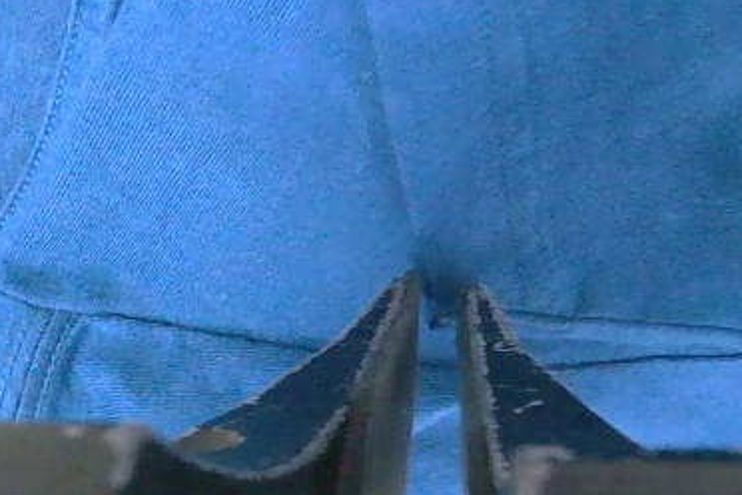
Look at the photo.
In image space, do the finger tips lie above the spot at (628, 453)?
Yes.
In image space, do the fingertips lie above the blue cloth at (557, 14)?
No.
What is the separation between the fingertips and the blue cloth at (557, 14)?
5.7 centimetres.
